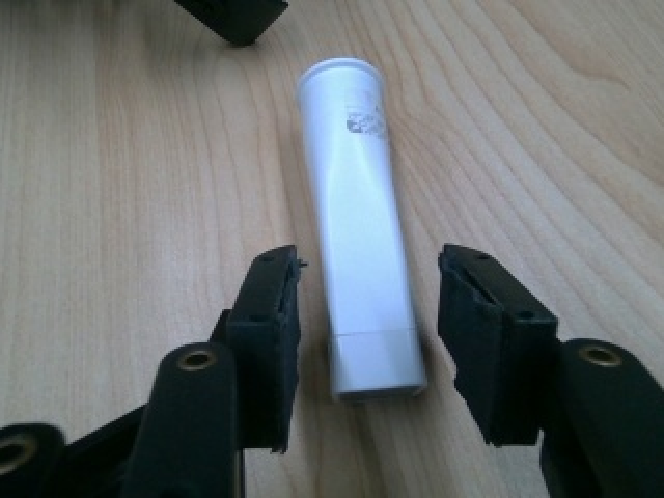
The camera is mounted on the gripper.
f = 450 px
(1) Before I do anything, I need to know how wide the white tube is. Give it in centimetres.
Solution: approx. 1.9 cm
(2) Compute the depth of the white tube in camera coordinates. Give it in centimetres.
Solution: approx. 10.7 cm
